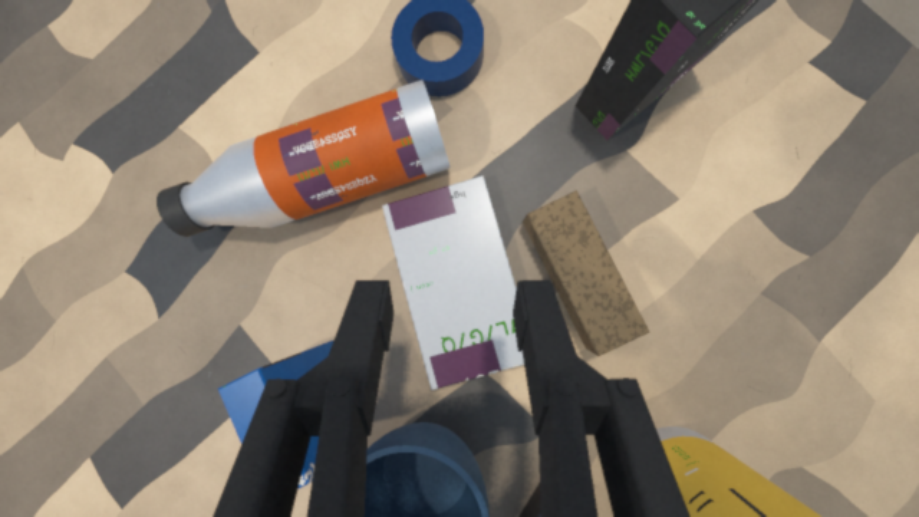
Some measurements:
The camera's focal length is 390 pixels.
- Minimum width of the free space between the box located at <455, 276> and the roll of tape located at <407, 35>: 61 millimetres
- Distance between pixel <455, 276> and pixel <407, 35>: 151 millimetres
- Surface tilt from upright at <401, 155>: 46 deg
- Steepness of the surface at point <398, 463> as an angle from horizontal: 0 deg
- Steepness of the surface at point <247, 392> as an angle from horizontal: 0 deg
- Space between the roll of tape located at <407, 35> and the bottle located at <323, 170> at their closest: 7 millimetres
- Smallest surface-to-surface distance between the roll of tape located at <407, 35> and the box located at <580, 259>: 95 millimetres
